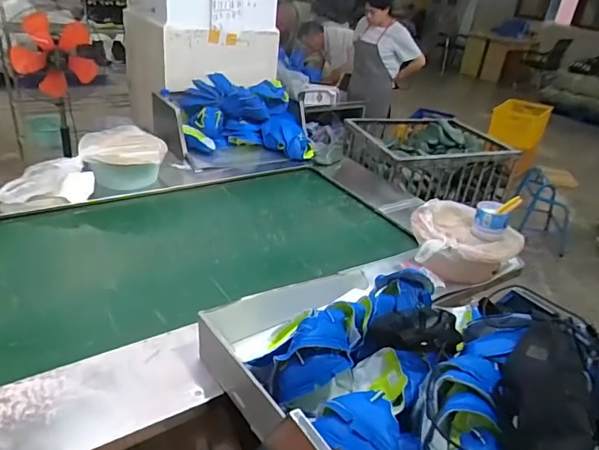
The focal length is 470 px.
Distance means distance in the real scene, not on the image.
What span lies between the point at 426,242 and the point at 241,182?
87.5 cm

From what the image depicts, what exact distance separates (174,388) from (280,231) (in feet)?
3.047

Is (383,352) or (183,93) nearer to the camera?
(383,352)

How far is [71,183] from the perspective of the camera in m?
1.828

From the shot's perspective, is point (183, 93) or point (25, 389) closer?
point (25, 389)

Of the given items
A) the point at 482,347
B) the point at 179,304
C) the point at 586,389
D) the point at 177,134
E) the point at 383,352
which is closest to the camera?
the point at 586,389

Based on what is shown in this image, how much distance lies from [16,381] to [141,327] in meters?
0.301

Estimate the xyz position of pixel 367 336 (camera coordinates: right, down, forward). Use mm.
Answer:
(158, 258, 1084)

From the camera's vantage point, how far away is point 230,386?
101.7cm

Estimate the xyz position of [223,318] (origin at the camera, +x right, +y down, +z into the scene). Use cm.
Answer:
(-18.1, 22.3, 111.7)

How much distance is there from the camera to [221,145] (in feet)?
7.734

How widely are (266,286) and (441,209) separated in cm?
69.4

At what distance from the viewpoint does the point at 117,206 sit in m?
1.838

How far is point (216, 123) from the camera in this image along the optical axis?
7.824 ft

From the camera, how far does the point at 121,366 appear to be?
1.089 m

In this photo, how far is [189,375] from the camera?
110.5 cm

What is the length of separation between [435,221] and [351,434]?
103.5cm

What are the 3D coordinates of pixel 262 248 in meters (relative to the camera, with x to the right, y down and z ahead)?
(-0.126, 0.081, 1.605)

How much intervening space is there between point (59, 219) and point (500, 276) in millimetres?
1621

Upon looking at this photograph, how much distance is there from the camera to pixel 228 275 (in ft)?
4.872

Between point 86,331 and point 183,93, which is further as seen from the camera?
point 183,93

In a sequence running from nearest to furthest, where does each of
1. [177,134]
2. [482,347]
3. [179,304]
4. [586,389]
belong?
[586,389] < [482,347] < [179,304] < [177,134]

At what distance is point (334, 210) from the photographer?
1.944 m
